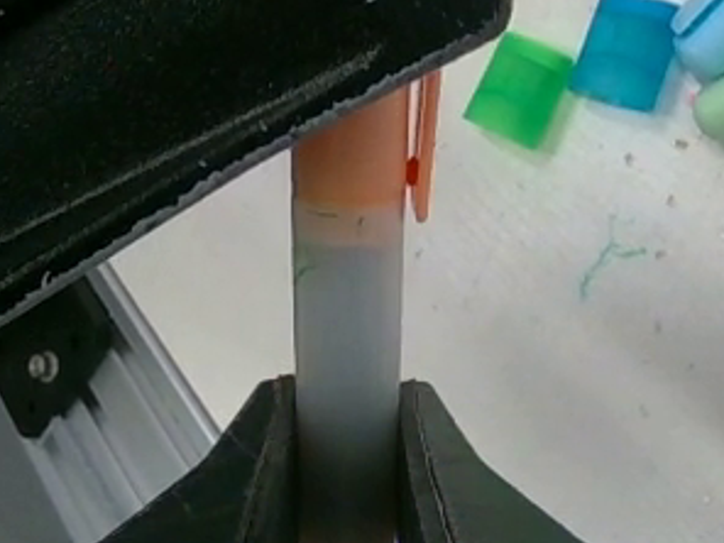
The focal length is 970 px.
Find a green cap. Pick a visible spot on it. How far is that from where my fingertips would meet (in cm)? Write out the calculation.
Where the fingertips would meet: pixel (347, 358), depth ≈ 14.9 cm
Green cap: pixel (514, 103), depth ≈ 29.2 cm
Ahead = object depth - fingertip depth = 29.2 - 14.9 = 14.3 cm
Right of the fingertips ≈ 4.9 cm
Down from the fingertips ≈ -6.0 cm
Distance = sqrt(ahead^2 + right^2 + down^2) = sqrt(14.3^2 + 4.9^2 + (-6.0)^2) = 16.3 cm
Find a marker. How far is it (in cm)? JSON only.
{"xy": [355, 167], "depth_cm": 11.2}
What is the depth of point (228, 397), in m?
0.36
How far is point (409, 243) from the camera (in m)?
0.32
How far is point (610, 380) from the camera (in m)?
0.28
